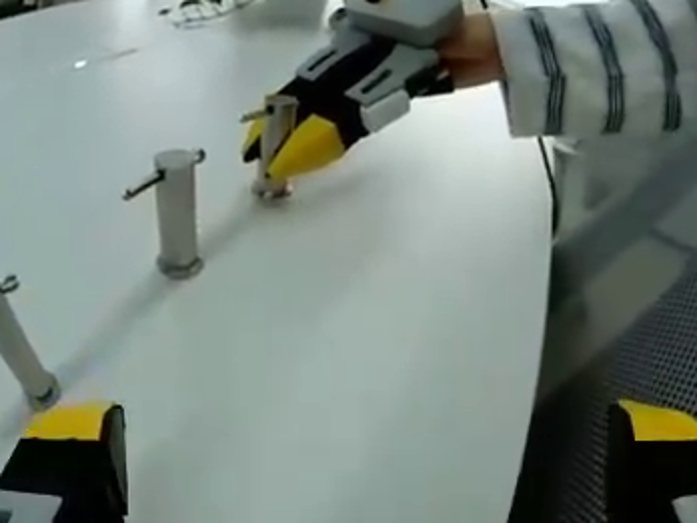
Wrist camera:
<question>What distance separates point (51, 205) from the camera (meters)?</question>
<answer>0.225 m</answer>
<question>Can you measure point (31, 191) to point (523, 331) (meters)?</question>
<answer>0.332 m</answer>
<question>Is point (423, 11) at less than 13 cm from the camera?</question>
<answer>No</answer>
